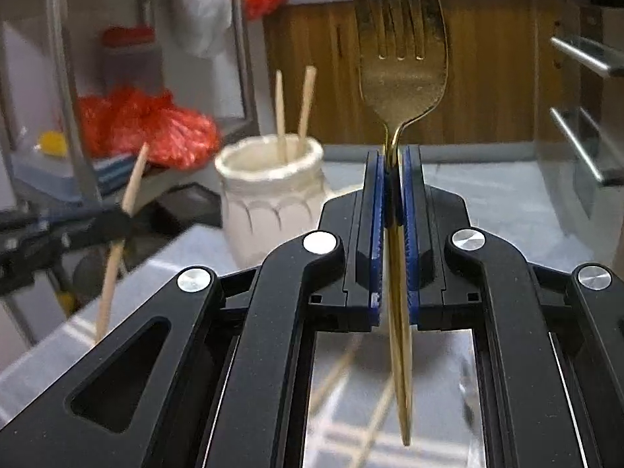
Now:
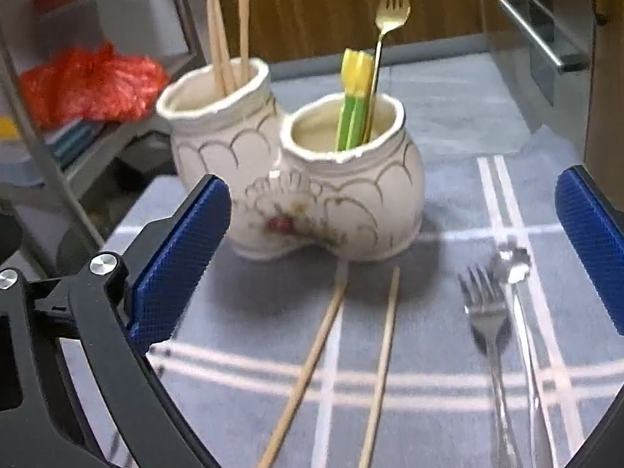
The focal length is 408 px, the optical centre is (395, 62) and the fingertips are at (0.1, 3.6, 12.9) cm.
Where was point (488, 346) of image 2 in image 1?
[474, 423]
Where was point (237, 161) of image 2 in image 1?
[281, 225]
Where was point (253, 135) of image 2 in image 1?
[299, 205]
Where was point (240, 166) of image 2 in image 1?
[283, 230]
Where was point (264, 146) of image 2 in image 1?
[307, 216]
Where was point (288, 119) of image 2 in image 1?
[332, 197]
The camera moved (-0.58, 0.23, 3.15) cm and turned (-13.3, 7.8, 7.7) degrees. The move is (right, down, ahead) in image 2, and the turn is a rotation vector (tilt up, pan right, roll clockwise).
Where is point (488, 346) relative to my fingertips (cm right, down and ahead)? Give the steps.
In image 1: (474, 423)
Lens distortion: too large to triangulate
Estimated depth ≈ 17.6 cm
Right of the camera ≈ 5.0 cm
Down from the camera ≈ 15.3 cm
From the fingertips = (right, down, depth) − fingertips = (5.0, 15.3, 17.6) − (0.1, 3.6, 12.9) = (4.9, 11.7, 4.7) cm
Between the fingers? no
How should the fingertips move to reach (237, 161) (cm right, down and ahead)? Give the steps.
In image 1: (281, 225)
Lens distortion: too large to triangulate
Estimated depth ≈ 23.1 cm
Right of the camera ≈ -9.6 cm
Down from the camera ≈ 6.1 cm
From the fingertips = (right, down, depth) − fingertips = (-9.6, 6.1, 23.1) − (0.1, 3.6, 12.9) = (-9.7, 2.5, 10.2) cm
Between the fingers? no
